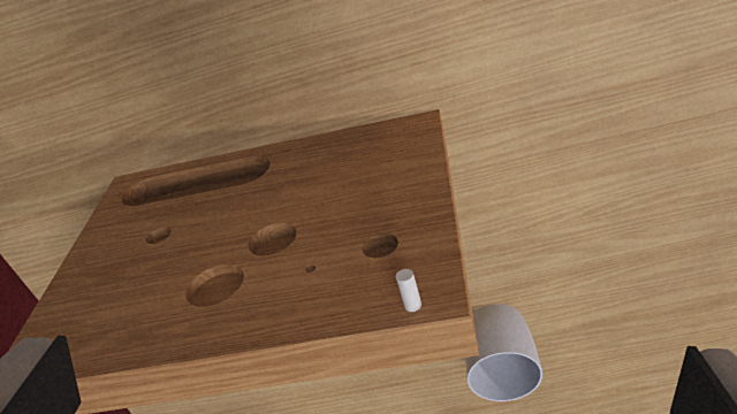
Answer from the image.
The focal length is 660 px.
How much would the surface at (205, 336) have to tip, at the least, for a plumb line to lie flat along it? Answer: 0°
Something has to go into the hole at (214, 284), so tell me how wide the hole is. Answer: 28 mm
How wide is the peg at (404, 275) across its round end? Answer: 7 mm
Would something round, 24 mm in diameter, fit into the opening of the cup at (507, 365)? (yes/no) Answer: yes
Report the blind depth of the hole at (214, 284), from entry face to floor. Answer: 6 mm
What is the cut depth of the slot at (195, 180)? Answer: 14 mm
